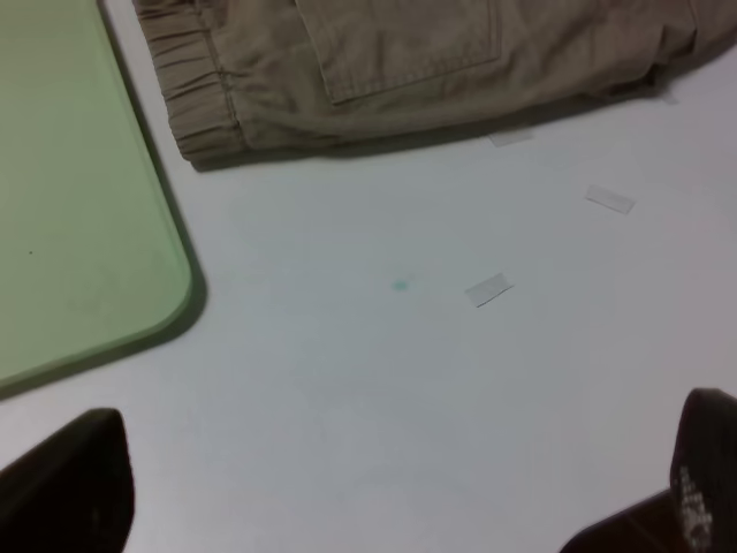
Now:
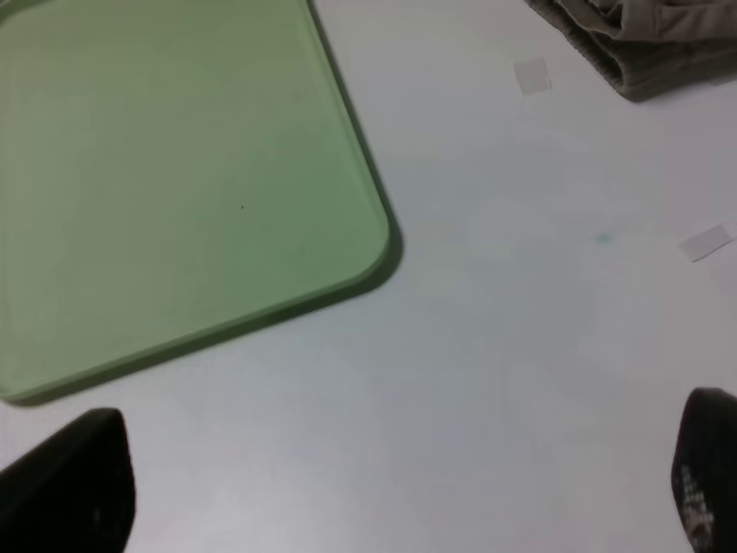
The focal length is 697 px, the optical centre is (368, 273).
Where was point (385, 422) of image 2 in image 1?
[182, 478]
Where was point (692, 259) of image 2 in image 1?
[477, 304]
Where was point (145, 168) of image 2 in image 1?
out of view
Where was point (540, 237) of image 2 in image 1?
[342, 284]
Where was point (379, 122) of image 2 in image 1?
[185, 167]
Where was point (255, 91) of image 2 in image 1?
[50, 130]
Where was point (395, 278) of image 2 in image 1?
[198, 326]
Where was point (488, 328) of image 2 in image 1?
[291, 375]
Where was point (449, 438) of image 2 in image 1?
[249, 490]
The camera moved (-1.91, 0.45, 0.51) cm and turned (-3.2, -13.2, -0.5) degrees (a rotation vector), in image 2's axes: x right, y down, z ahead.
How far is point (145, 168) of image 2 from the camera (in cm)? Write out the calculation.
Match in image 1: out of view, so can't triangulate
Estimated depth ≈ 48.8 cm
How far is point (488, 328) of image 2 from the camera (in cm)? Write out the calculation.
Match in image 1: (291, 375)
Lens distortion: small
With the camera's turn undone = (291, 375) rotated by (3.2, 13.2, 0.5) degrees = (452, 335)
Shift in x = 452 - 488 = -36 px
Pixels from centre = 452 - 368 = 84 px
Depth = (focal length * move right - pixels from centre * move ahead) / shift = (697 * (-1.91) - 84 * 0.51) / (-36) = (-1331.27 - 42.84) / (-36) = -1374.11 / (-36) = 38.2 cm
